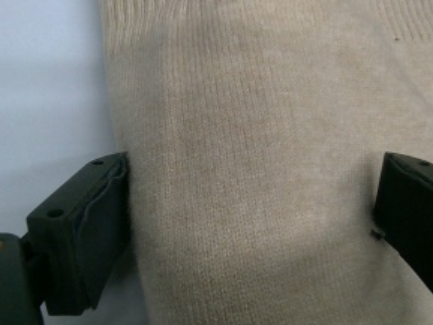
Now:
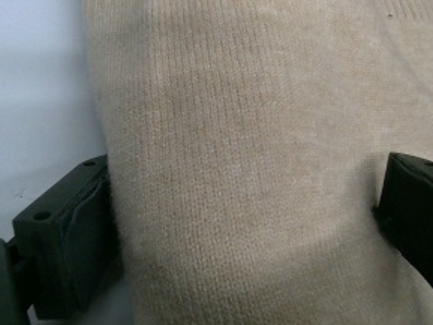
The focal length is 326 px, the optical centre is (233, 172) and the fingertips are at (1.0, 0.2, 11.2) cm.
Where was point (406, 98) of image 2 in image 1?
[414, 121]
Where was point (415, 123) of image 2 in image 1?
[423, 145]
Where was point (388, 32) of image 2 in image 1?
[395, 56]
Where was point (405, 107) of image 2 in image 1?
[412, 130]
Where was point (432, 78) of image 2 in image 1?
out of view
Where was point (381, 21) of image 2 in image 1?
[387, 48]
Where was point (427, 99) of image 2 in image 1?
out of view
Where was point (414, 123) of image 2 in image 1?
[421, 145]
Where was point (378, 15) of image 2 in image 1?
[384, 42]
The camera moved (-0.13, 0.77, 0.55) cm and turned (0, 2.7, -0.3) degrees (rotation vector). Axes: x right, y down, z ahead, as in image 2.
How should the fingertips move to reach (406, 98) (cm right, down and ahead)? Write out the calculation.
Same point in image 1: (414, 121)
Lens distortion: small
Without the rotation = (414, 121) rotated by (0, -2.7, 0.3) degrees = (395, 123)
Shift in y = 123 - 98 = 25 px
Pixels from centre = 123 - 172 = -49 px
Depth = (focal length * move down - pixels from centre * move ahead) / shift = (326 * 0.77 - (-49) * 0.55) / 25 = (251.02 - (-26.95)) / 25 = 277.97 / 25 = 11.1 cm
Right of the camera = (x - centre x) * depth / focal length = (406 - 233) * 11.1 / 326 = 5.9 cm
Down from the camera = (y - centre y) * depth / focal length = (98 - 172) * 11.1 / 326 = -2.5 cm
From the fingertips = (right, down, depth) - fingertips = (5.9, -2.5, 11.1) - (1.0, 0.2, 11.2) = (4.9, -2.7, -0.1) cm
Would closing now pinch that exact spot? no
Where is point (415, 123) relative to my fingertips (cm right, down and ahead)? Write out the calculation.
Same point in image 1: (423, 145)
Lens distortion: small
Without the rotation = (423, 145) rotated by (0, -2.7, 0.3) degrees = (403, 147)
Shift in y = 147 - 123 = 24 px
Pixels from centre = 147 - 172 = -25 px
Depth = (focal length * move down - pixels from centre * move ahead) / shift = (326 * 0.77 - (-25) * 0.55) / 24 = (251.02 - (-13.75)) / 24 = 264.77 / 24 = 11.0 cm
Right of the camera = (x - centre x) * depth / focal length = (415 - 233) * 11.0 / 326 = 6.1 cm
Down from the camera = (y - centre y) * depth / focal length = (123 - 172) * 11.0 / 326 = -1.7 cm
From the fingertips = (right, down, depth) - fingertips = (6.1, -1.7, 11.0) - (1.0, 0.2, 11.2) = (5.1, -1.9, -0.2) cm
Would closing now pinch that exact spot? no
